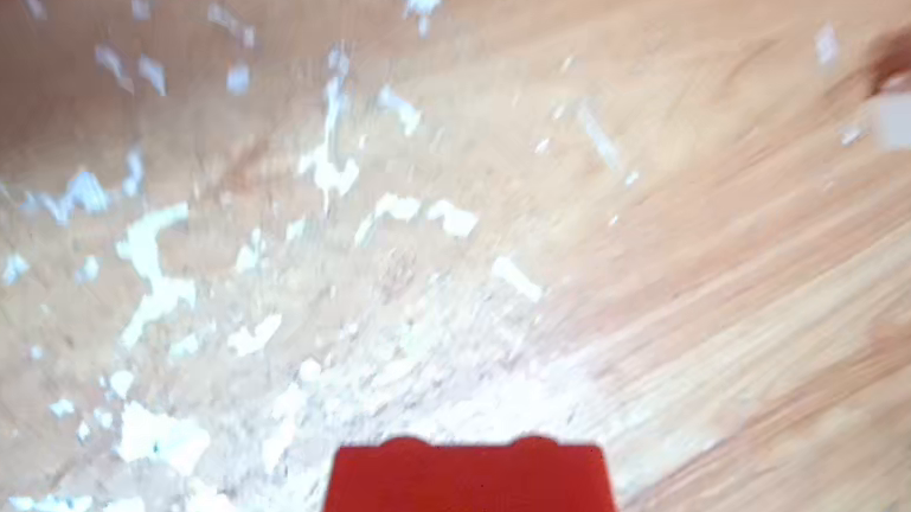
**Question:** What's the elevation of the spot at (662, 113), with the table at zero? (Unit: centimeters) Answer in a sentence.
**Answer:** It's 0.0 centimeters up.

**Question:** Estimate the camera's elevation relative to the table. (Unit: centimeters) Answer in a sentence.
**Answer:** It's 22.7 centimeters up.

